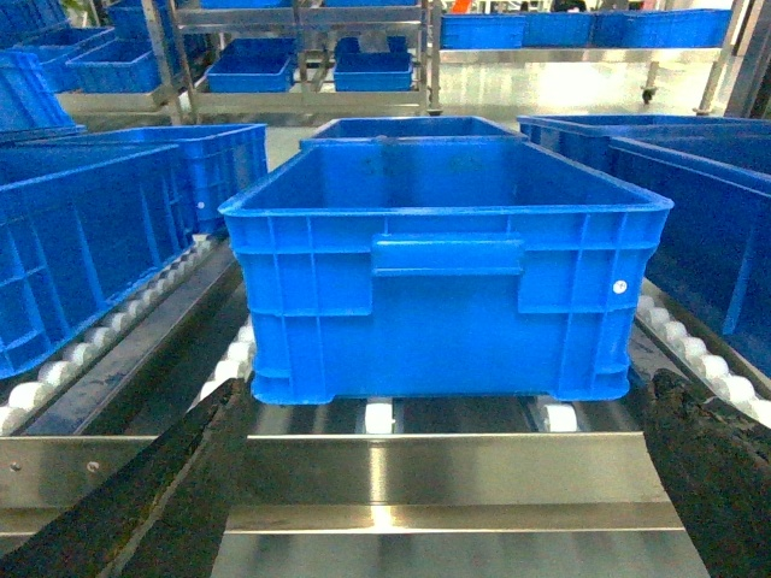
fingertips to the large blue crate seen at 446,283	9.9 in.
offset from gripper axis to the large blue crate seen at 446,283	1.0 in to the right and 3.7 in down.
